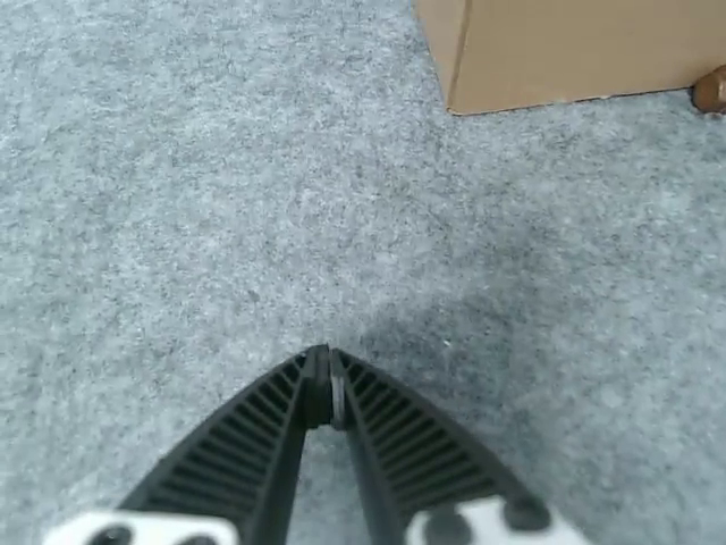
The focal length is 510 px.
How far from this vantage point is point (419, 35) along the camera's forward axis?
0.771 feet

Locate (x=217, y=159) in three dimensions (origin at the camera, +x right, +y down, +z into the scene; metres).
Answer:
(-0.058, -0.046, 0.207)

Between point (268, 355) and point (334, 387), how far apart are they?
0.061 m

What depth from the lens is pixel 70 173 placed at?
204mm

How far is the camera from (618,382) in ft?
0.557

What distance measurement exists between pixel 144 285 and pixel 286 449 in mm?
111

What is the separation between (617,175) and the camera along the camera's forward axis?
0.662 ft

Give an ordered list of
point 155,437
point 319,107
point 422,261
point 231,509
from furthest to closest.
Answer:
point 319,107 → point 422,261 → point 155,437 → point 231,509

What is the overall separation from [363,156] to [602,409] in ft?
0.415

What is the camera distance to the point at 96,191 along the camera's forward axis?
7.88 inches

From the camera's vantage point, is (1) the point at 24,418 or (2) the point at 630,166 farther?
(2) the point at 630,166

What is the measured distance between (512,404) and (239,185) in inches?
5.06

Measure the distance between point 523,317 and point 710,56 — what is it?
5.30 inches

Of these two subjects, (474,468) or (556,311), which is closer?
(474,468)

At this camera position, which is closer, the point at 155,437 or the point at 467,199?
the point at 155,437

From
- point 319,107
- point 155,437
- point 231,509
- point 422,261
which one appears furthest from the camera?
point 319,107

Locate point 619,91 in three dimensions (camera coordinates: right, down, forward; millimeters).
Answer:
(109, -76, 216)

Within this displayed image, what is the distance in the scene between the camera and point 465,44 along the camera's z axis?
0.184m

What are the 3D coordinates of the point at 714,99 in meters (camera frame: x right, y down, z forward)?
(0.144, -0.071, 0.208)

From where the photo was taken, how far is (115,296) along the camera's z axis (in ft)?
0.601

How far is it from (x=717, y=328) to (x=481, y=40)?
130 millimetres

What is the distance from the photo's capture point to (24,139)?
0.212m

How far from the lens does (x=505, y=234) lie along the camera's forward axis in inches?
7.55
